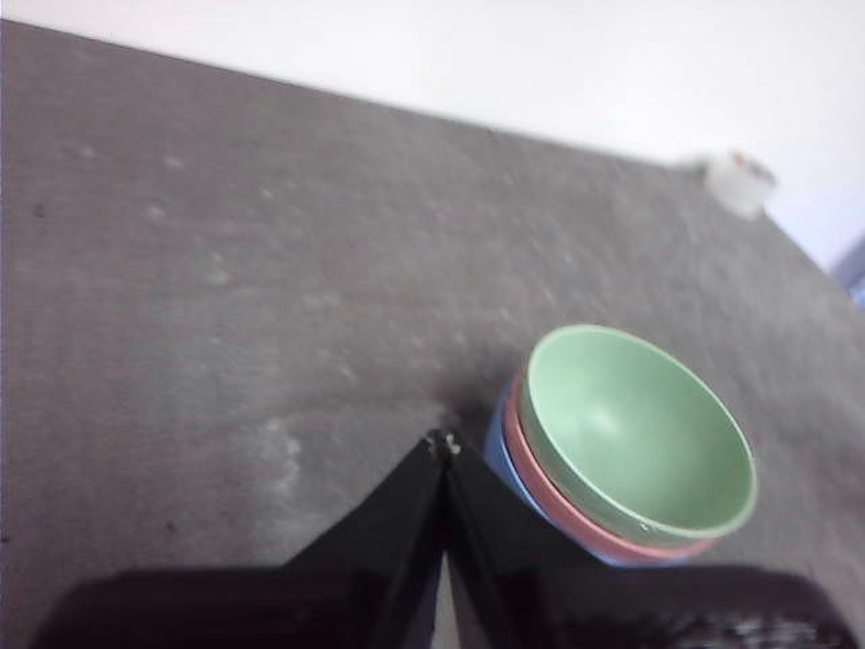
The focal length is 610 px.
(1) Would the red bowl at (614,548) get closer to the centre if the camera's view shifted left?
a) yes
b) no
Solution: b)
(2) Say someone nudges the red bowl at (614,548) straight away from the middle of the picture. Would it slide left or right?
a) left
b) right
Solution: b)
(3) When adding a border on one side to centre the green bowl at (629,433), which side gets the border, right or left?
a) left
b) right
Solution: b)
